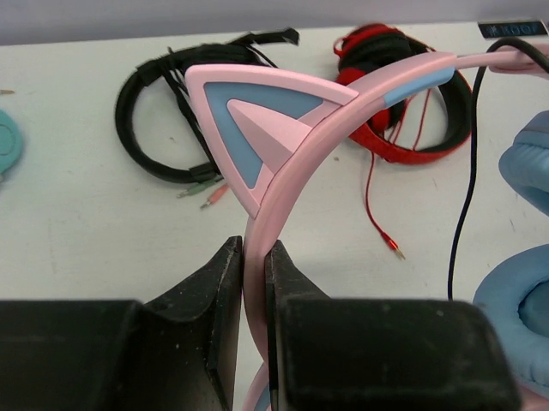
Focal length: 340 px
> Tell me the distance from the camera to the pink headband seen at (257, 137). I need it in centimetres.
Approximately 11.2cm.
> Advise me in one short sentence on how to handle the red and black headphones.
Lift them gently by the headband and keep the thin red cable from snagging.
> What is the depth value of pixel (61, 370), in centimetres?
Approximately 3.1cm.
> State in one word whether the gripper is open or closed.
Closed
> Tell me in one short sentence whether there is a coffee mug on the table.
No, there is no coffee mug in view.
